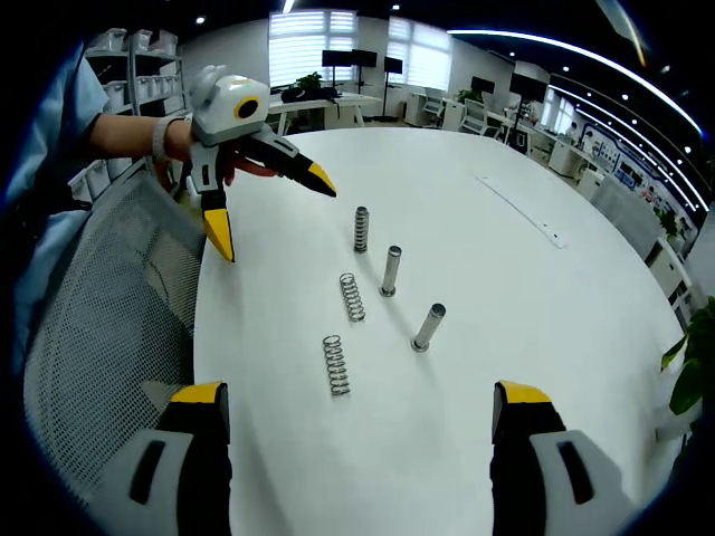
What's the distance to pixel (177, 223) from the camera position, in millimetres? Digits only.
273
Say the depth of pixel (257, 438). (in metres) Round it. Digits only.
0.15
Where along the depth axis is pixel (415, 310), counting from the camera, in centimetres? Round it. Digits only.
24
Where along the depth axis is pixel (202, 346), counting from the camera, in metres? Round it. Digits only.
0.19
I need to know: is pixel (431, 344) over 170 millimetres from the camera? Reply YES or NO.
YES.
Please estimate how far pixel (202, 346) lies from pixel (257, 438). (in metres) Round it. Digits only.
0.11
